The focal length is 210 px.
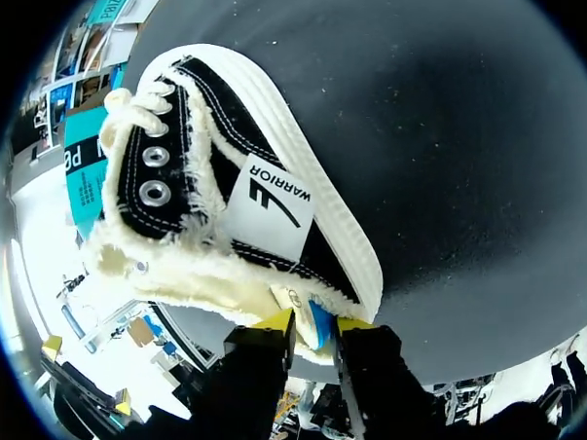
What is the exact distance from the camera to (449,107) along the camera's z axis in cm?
6.6

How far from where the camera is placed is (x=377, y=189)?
0.336 feet

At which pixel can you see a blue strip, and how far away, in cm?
(322, 327), 8.8 cm

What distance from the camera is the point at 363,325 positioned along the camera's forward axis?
0.08 m

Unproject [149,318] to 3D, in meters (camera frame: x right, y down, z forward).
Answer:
(-1.180, 0.764, 1.202)

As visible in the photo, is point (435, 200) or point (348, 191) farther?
point (348, 191)

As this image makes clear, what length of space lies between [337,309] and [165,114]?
12.7cm

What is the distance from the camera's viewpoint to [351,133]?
9.9 cm

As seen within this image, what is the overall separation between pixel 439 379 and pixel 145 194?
0.843 ft

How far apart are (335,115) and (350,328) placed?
0.351 ft

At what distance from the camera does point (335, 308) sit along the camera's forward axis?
90 millimetres

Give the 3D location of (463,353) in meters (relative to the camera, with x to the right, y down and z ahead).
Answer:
(0.137, 0.109, 0.095)

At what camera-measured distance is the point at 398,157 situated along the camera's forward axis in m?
0.09

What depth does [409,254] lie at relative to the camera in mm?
103

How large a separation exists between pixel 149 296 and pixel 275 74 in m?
0.15

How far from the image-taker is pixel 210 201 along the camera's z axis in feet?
0.23

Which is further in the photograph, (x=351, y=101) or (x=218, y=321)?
(x=218, y=321)

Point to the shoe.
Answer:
(246, 186)

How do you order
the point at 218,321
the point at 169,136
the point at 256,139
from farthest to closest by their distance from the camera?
the point at 218,321
the point at 256,139
the point at 169,136
